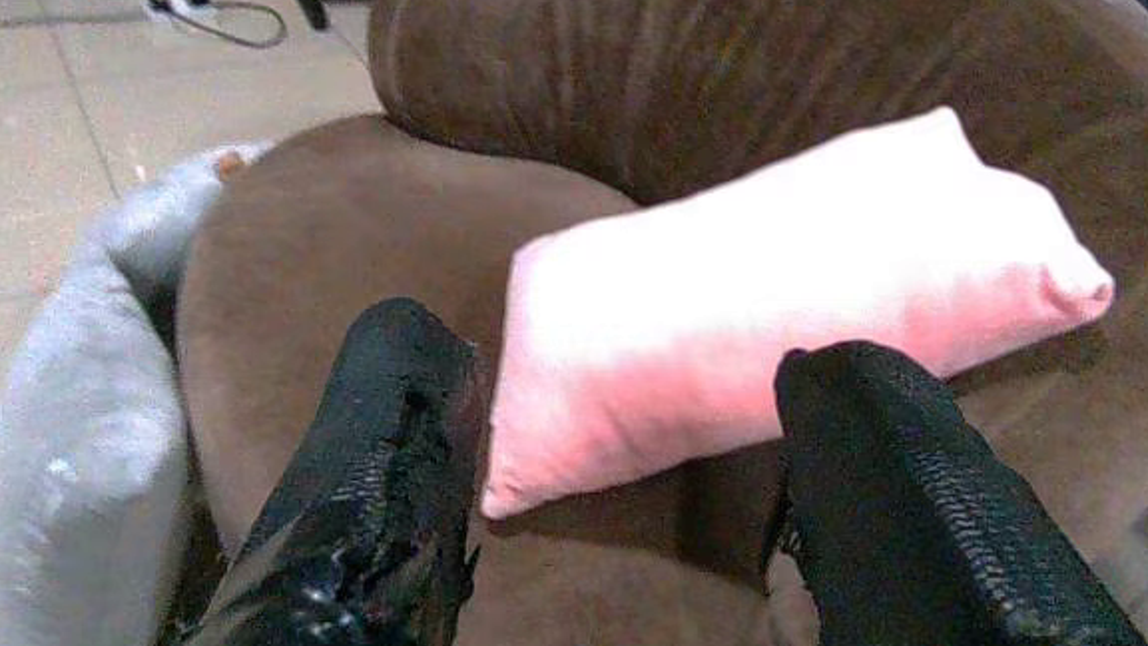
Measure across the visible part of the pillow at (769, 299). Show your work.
Real size ~ 37.1 cm
Opposite edges: (497, 392), (1054, 204)
Size in the image = sqrt((1054 - 497)**2 + (392 - 204)**2) = 588 px
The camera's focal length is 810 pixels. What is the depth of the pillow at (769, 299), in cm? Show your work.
Depth = focal length * real size / size in the image = 810 * 37.1 / 588 = 51.1 cm
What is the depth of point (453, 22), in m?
0.86
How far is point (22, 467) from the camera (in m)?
0.58
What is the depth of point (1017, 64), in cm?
64.4
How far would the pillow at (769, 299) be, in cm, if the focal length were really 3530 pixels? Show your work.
Depth = focal length * real size / size in the image = 3530 * 37.1 / 588 = 222.7 cm
